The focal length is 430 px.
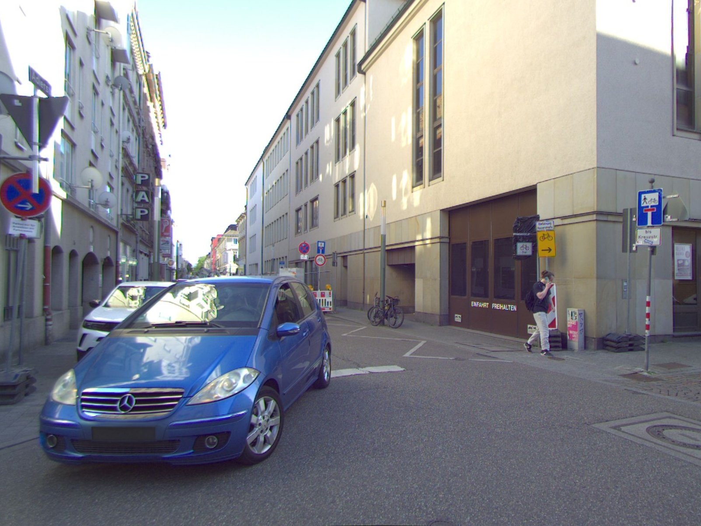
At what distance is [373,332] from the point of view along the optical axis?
12.4 m

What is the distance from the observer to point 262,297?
201 inches

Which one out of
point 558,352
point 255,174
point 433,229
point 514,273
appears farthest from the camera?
point 255,174

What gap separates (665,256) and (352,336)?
8.03m

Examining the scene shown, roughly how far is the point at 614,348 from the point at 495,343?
2533 millimetres

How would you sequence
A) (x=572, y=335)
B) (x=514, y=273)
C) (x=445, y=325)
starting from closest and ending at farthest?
(x=572, y=335), (x=514, y=273), (x=445, y=325)

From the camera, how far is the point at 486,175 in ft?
42.5

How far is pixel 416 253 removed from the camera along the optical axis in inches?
675

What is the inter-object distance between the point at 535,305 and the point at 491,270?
4.33 meters

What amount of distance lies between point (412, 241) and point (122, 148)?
14.8 m

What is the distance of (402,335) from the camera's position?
11724 millimetres

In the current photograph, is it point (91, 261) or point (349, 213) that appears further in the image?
point (349, 213)

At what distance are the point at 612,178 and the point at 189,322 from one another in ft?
31.4

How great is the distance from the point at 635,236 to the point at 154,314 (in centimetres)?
789

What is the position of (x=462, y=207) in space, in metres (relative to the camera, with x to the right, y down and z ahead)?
(3.96, -1.87, 14.97)

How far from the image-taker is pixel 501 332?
12628mm

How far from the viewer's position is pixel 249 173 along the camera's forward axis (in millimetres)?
66208

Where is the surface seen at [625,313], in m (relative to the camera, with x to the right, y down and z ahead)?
(6.28, 1.10, 9.42)

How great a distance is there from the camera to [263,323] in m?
4.03

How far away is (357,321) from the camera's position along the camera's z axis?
15.9 metres

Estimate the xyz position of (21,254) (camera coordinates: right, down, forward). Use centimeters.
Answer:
(-712, -17, 992)

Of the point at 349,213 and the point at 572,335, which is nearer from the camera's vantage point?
the point at 572,335

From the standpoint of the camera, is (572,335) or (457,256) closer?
(572,335)
